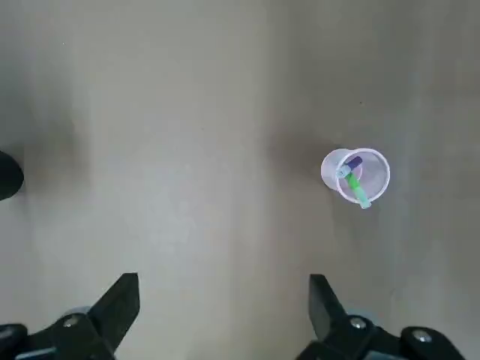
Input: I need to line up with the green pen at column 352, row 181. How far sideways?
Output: Right: 7.4in
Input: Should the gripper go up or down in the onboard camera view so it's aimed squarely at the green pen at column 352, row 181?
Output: Up
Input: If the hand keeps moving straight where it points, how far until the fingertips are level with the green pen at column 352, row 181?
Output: Approx. 13.3in
